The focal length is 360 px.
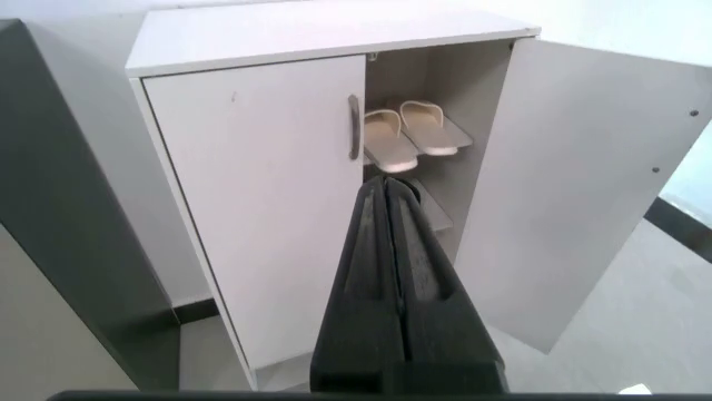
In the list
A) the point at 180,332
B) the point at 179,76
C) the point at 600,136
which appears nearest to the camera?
the point at 179,76

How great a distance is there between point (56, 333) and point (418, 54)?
33.46 inches

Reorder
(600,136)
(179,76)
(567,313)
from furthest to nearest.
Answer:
(567,313)
(600,136)
(179,76)

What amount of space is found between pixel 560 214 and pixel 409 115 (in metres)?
0.347

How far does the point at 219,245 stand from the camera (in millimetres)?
632

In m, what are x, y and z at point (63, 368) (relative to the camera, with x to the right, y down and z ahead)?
(-0.500, 0.281, 0.615)

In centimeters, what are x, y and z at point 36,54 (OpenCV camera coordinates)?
(-50.9, -24.2, 57.2)

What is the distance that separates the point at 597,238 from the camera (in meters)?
0.654

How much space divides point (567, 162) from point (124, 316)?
874 millimetres

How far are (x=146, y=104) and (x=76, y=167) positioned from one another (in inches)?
12.14

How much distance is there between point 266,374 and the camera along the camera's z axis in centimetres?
99.1

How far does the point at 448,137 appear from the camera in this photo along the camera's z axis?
2.293 ft

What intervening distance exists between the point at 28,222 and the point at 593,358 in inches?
54.31

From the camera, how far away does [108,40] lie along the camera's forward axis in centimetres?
60.2

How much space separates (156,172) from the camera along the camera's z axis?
757 millimetres

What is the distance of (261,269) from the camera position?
70.5cm

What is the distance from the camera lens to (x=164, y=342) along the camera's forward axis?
0.877m

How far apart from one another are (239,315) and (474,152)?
0.587m

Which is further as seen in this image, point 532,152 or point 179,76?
point 532,152

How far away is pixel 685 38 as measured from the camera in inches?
40.93

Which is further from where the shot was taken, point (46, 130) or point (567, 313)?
point (567, 313)

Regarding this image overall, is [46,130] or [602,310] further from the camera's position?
[602,310]

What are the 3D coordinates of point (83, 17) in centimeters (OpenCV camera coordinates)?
(-43.5, -30.2, 57.5)
